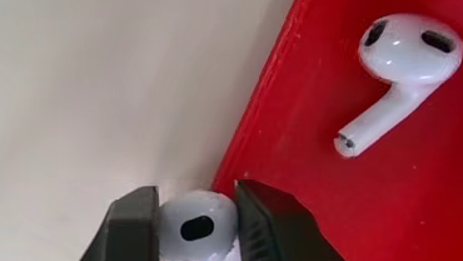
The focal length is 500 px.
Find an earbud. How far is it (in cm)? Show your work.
Position in the image: (411, 52)
Edges: (359, 51), (413, 109)
Apparent span = sqrt((413 - 359)^2 + (109 - 51)^2) = 79 px
True span ≈ 1.7 cm
Depth = focal length * true span / apparent span = 500 * 1.7 / 79 = 10.8 cm
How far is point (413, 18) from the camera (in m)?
0.10
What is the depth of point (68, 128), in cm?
11.1
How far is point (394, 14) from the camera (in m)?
0.10
